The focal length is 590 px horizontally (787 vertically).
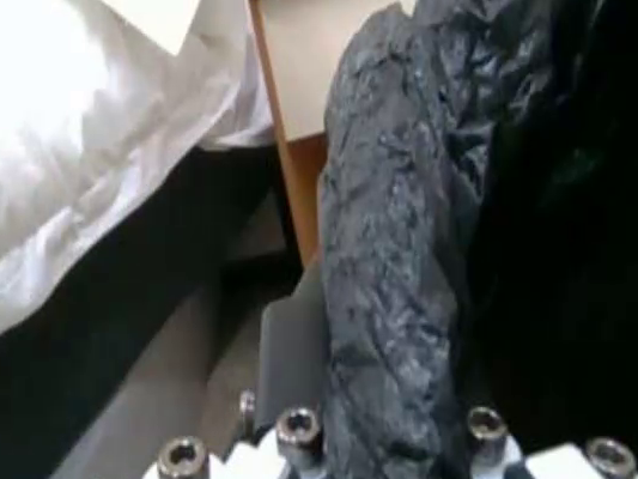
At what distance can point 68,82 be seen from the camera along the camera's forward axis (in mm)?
466

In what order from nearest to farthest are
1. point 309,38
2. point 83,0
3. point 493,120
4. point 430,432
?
point 430,432 < point 493,120 < point 83,0 < point 309,38

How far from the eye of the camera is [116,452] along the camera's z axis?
581 millimetres

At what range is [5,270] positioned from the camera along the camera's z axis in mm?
396

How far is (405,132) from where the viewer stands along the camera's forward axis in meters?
0.12

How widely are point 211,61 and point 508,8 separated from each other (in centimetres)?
55.9

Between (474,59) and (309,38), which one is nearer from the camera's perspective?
(474,59)

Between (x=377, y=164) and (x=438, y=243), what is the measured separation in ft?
0.06

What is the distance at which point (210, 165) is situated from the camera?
31.32 inches

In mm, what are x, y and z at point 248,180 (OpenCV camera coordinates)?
(-113, -70, 934)

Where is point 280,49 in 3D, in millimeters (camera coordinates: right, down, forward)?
(-51, -187, 785)

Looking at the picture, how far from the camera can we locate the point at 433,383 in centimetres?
9.5

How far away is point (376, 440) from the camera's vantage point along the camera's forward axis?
95 millimetres

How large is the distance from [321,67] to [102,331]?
0.38m

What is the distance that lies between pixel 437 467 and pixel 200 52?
58.3cm

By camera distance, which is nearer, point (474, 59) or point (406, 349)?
point (406, 349)

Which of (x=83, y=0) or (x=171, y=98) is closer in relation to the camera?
(x=83, y=0)

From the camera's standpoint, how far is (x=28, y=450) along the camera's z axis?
0.46 metres

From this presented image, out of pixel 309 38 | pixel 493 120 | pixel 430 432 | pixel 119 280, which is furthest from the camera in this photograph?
pixel 309 38

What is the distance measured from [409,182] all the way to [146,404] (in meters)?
0.62

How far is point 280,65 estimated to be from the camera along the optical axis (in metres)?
0.79

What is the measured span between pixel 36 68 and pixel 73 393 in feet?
0.72

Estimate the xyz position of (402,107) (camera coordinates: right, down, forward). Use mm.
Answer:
(17, -20, 122)
